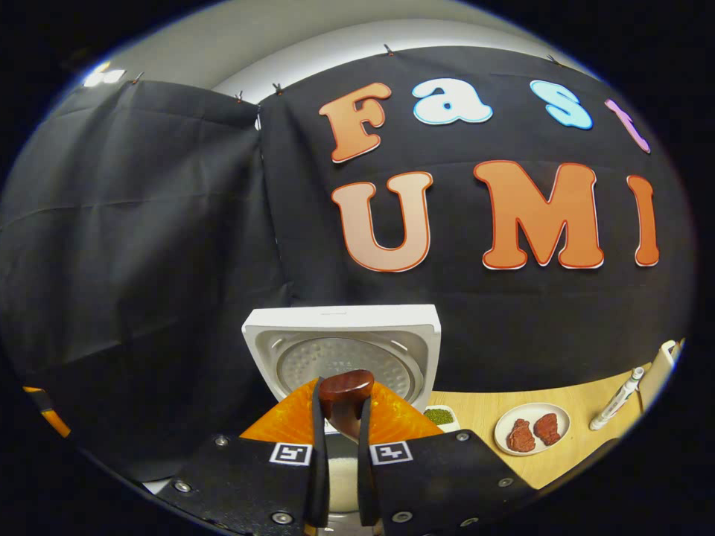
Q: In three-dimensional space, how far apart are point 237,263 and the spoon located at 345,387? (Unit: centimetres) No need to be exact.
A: approx 75 cm
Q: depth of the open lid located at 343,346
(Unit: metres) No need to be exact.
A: The camera is 0.26 m from the open lid located at 343,346.
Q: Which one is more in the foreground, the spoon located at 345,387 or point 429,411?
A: It's the spoon located at 345,387.
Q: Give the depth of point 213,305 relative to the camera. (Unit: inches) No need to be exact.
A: Around 24 in.
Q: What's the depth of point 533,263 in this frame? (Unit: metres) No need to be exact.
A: I'd estimate 0.50 m.
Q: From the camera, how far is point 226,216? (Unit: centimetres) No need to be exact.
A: Roughly 70 cm from the viewpoint.
